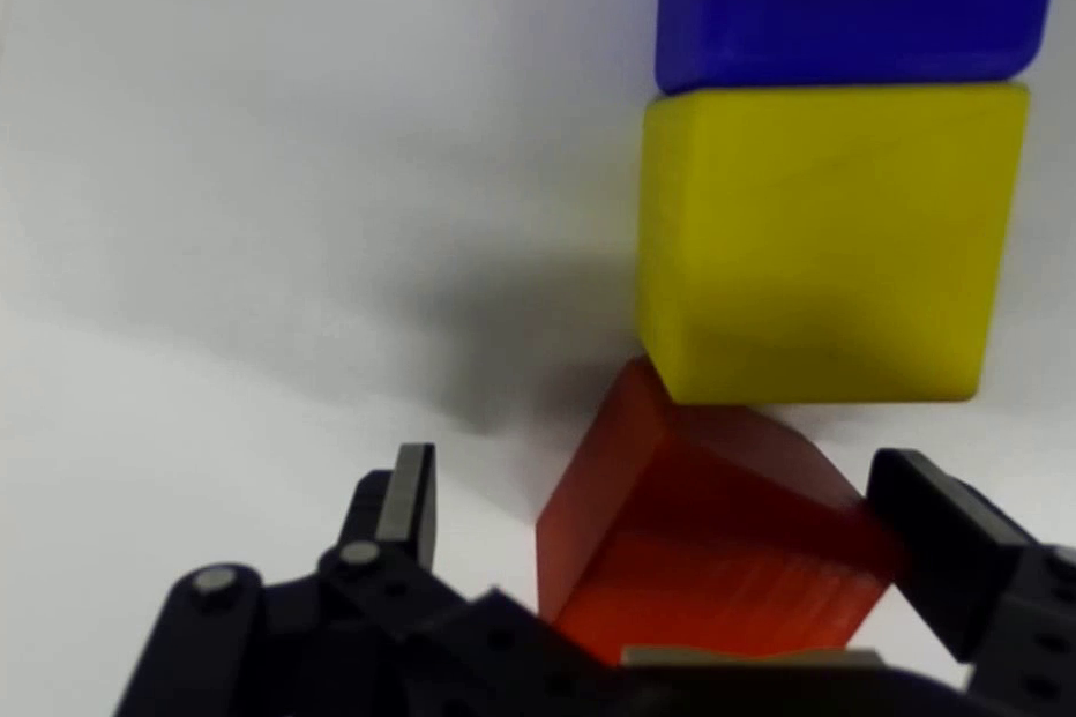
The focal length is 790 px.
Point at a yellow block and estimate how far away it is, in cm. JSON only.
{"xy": [826, 194], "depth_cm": 12.0}
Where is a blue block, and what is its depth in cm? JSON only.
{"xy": [769, 21], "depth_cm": 11.4}
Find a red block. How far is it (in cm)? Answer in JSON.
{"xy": [718, 550], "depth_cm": 13.7}
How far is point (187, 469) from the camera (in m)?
0.19
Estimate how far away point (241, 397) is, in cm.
18.7
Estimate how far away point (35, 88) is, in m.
0.17
